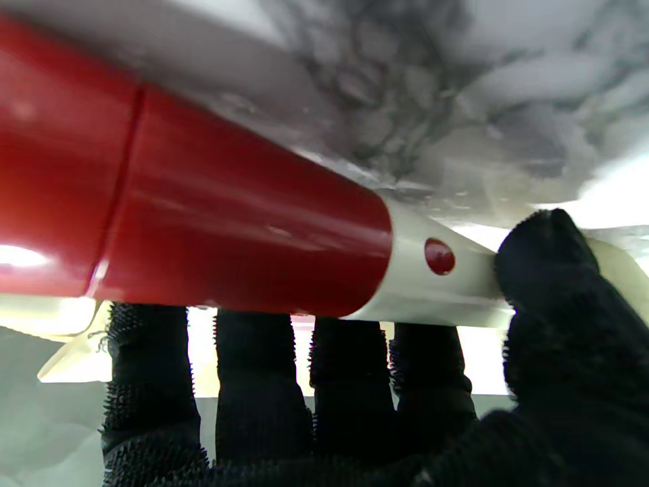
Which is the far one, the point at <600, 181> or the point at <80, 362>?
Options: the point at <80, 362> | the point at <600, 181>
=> the point at <80, 362>
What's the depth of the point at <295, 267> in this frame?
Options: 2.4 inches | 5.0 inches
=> 2.4 inches
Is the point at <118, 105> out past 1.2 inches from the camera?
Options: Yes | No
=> Yes
